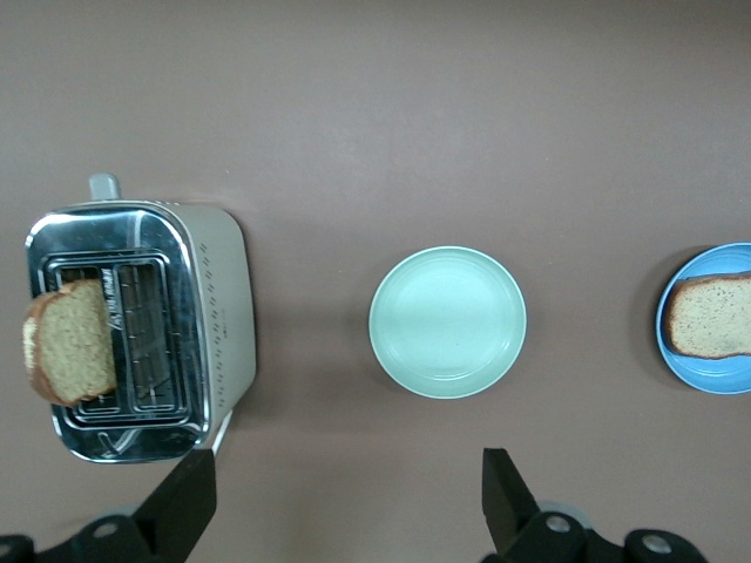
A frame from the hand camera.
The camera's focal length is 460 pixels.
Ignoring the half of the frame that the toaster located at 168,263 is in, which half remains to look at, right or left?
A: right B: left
A
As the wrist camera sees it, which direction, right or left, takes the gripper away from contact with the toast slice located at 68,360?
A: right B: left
A
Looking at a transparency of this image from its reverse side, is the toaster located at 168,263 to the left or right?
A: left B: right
B
